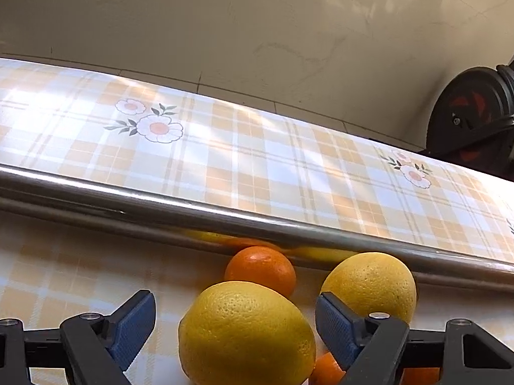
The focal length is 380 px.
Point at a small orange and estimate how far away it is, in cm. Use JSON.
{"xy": [260, 270], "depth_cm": 19.4}
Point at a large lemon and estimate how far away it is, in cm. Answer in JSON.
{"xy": [246, 340], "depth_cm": 14.4}
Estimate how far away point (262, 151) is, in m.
0.324
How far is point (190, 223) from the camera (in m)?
0.213
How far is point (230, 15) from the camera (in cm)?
117.4
